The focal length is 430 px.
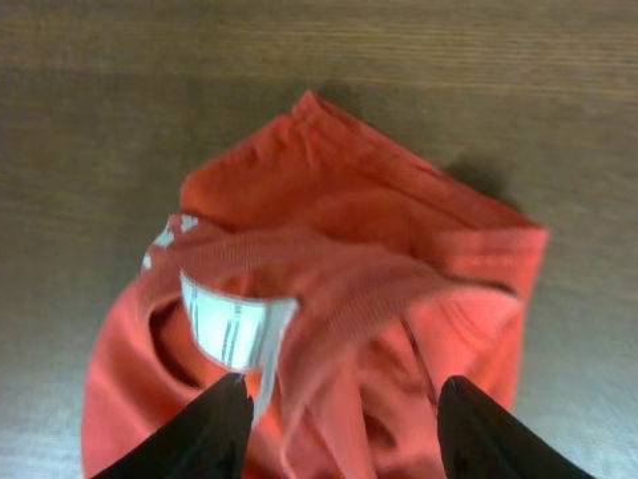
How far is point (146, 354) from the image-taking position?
0.647ft

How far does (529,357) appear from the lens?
219 millimetres

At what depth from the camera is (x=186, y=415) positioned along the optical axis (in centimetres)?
7.3

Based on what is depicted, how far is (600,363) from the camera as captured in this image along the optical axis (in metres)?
0.211

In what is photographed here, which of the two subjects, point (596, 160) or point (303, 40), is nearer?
point (596, 160)

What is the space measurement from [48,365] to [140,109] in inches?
6.96

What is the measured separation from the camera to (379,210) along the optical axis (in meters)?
0.216

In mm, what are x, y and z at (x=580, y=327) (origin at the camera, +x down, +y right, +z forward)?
(45, 134, 213)

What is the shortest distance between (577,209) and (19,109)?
1.103 feet

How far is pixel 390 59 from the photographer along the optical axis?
0.742ft

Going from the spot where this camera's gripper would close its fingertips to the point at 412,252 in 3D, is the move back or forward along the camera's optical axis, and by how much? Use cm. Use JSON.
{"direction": "forward", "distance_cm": 11.2}

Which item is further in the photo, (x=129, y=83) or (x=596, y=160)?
(x=129, y=83)

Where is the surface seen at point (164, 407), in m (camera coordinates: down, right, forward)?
(0.076, -0.069, 0.198)

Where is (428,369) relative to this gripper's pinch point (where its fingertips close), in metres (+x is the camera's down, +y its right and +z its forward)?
(0.024, 0.044, 0.097)

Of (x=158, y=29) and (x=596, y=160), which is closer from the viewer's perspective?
(x=596, y=160)

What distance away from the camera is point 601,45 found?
202 mm

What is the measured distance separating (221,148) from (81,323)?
0.146 metres

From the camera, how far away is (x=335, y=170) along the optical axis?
227 mm

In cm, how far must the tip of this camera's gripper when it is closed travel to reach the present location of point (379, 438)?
12.3

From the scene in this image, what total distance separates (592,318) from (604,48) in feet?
0.440

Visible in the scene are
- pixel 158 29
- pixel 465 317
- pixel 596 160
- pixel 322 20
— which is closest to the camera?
pixel 465 317

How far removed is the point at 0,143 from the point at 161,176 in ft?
0.385

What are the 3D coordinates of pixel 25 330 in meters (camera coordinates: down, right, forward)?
(0.060, -0.193, 0.293)

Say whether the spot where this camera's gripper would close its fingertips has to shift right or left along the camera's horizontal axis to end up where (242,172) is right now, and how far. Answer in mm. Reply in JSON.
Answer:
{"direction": "left", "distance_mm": 45}

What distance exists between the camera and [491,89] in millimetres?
215

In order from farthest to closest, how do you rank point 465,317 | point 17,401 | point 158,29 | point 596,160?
point 17,401 → point 158,29 → point 596,160 → point 465,317

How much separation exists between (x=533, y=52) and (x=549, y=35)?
0.011 m
